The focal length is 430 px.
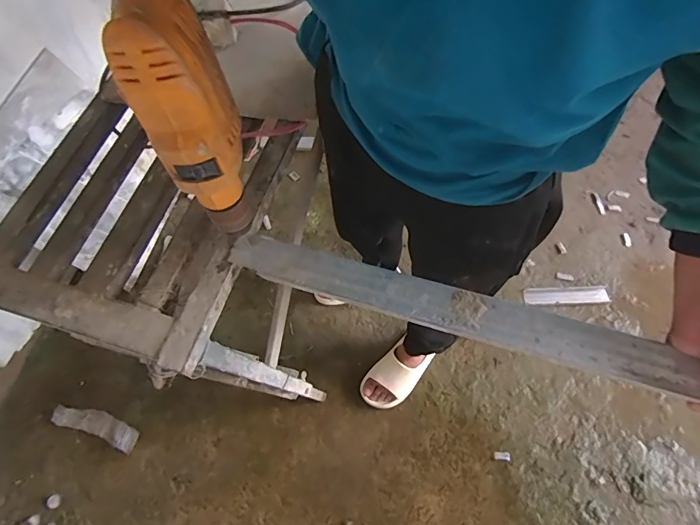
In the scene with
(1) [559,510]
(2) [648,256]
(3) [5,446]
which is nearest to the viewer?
(1) [559,510]

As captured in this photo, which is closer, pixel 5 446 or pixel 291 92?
pixel 291 92

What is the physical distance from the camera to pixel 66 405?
119.6 centimetres

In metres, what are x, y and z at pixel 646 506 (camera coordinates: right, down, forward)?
(0.709, 0.585, 1.037)

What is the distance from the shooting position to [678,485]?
1.058m

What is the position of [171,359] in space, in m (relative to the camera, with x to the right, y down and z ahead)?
(-0.185, 0.100, 0.449)

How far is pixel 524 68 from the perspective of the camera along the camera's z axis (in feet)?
0.880

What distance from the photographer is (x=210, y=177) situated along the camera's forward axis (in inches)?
13.95

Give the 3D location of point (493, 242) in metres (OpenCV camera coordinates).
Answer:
(0.170, -0.023, 0.512)

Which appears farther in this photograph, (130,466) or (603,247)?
(603,247)

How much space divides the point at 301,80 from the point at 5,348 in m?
1.153

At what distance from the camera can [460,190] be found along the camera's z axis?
1.484 ft

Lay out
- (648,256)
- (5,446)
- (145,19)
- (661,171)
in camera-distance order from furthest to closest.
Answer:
(648,256) → (5,446) → (661,171) → (145,19)

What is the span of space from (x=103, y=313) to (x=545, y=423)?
1101mm

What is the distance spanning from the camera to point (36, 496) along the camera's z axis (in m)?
1.118

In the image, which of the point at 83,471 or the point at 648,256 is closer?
the point at 83,471

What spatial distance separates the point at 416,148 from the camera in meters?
0.438

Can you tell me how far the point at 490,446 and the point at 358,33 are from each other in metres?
1.100

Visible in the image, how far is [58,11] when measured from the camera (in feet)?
3.663

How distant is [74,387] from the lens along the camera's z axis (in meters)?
1.263

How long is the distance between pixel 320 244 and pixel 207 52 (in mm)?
1106

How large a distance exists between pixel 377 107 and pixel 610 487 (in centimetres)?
114.0

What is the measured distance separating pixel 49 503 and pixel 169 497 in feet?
0.989
